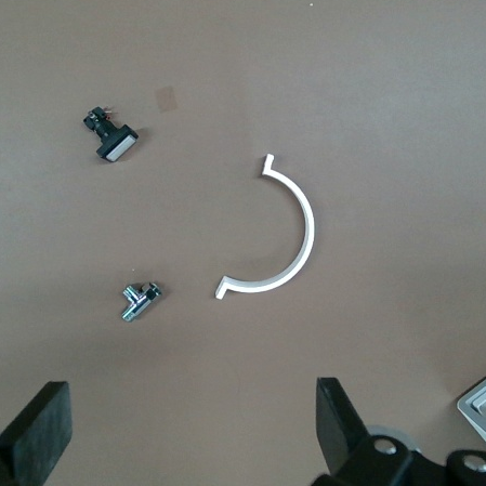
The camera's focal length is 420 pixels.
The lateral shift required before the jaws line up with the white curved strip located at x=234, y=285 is 2.5 centimeters right.
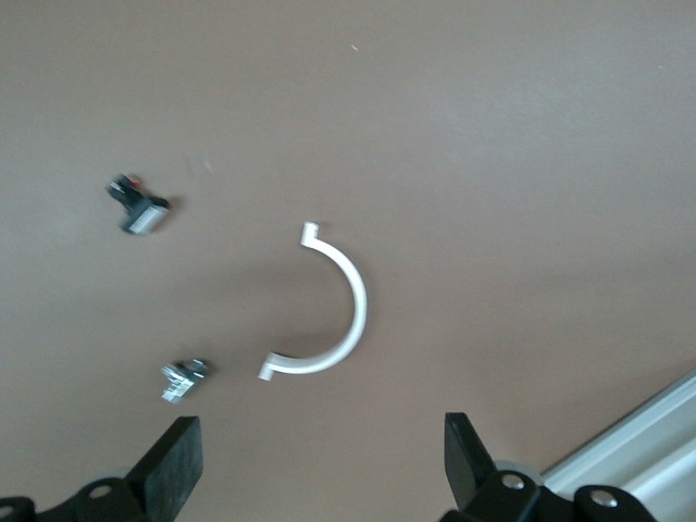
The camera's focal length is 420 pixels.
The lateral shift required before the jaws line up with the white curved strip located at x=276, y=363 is 7.9 centimeters left.
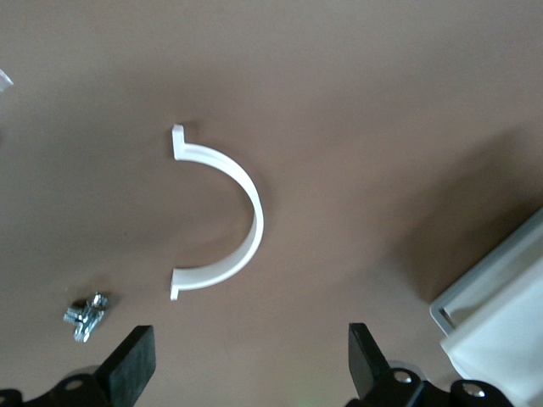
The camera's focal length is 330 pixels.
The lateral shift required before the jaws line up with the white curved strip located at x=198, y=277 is 7.5 centimeters left.
